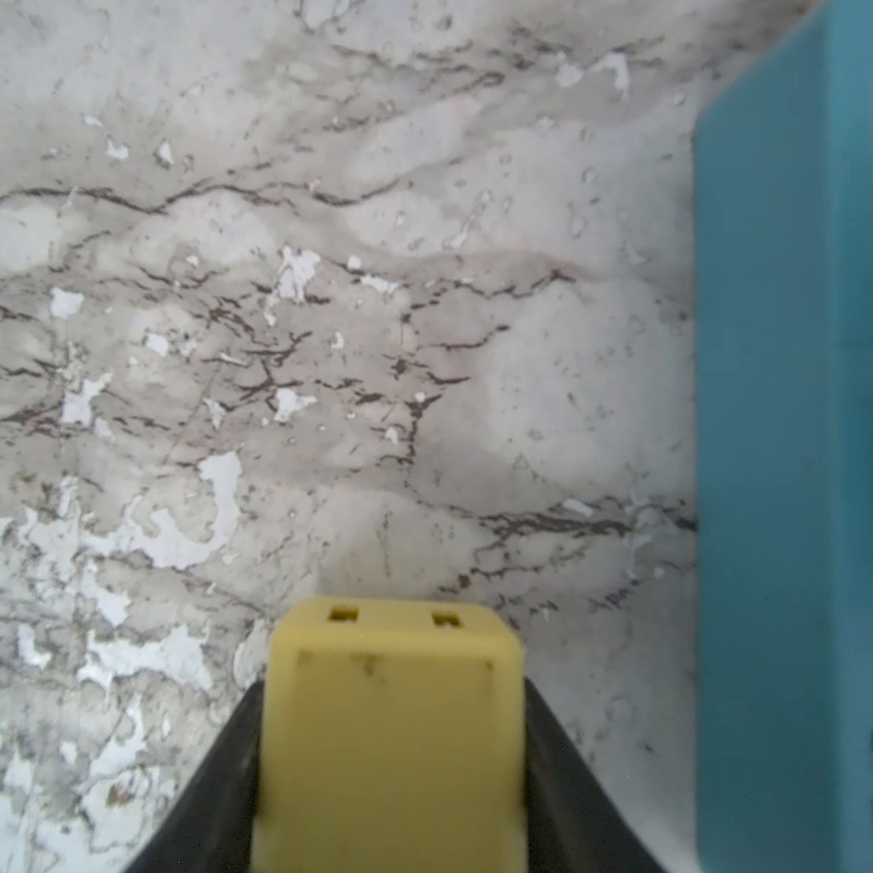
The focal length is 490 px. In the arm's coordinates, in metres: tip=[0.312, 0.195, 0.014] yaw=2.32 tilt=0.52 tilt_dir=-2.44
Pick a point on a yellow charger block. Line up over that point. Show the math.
Yellow charger block: at (390, 777)
Spot straight below the gripper: (379, 712)
Error right in the picture ~ 0.000 m
Error up in the picture ~ 0.003 m
Picture right, in the arm's axes = (cos(yaw), sin(yaw)) = (cos(2.32), sin(2.32)) = (-0.681, 0.732)
Picture up, in the arm's axes = (-sin(yaw), cos(yaw)) = (-0.732, -0.681)
Move = error right * picture right + error up * picture up = 0.000 * (-0.681, 0.732) + 0.003 * (-0.732, -0.681) = (-0.002, -0.002) m
Target = tip + move = (0.312, 0.195) + (-0.002, -0.002) = (0.310, 0.193) m
Distance to move = sqrt((-0.002)**2 + (-0.002)**2) = 0.003 m
Lined up to begin with (within 0.02 m)? 0.003 < 0.02, so yes
